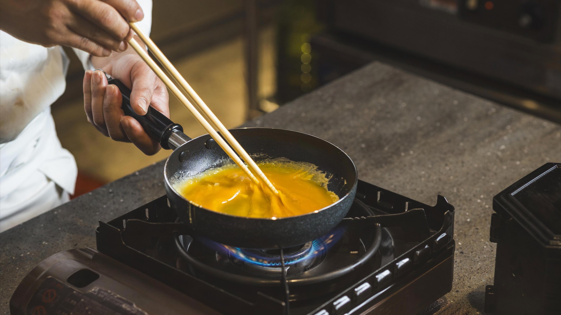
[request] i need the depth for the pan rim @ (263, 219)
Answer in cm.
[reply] It's 76.4 cm away.
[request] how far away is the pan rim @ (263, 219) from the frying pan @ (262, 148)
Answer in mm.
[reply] Around 192 mm.
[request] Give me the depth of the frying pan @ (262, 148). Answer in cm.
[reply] Depth: 94.3 cm.
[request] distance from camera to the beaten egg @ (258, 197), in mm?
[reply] The beaten egg @ (258, 197) sits about 872 mm away.
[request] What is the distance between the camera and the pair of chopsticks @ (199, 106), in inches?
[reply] The camera is 33.8 in from the pair of chopsticks @ (199, 106).
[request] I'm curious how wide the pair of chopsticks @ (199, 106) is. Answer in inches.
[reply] Looks like 0.7 in.
